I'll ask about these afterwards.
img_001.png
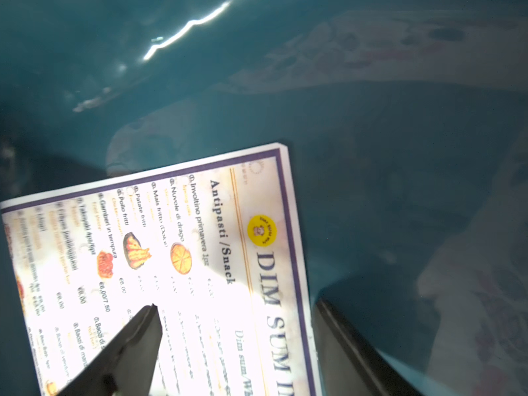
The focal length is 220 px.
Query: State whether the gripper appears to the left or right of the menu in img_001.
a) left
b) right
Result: b
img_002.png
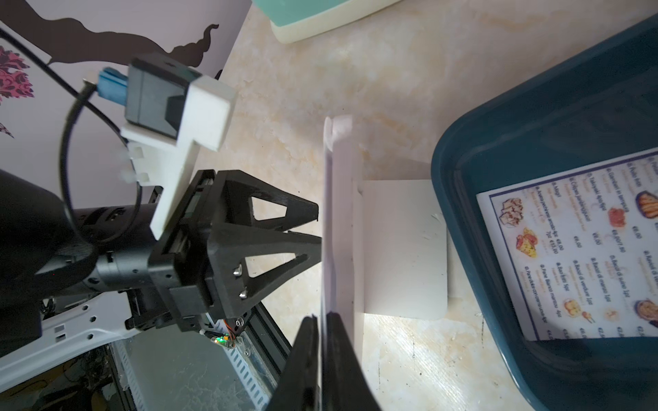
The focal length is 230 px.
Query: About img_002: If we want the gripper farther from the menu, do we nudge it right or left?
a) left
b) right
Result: a
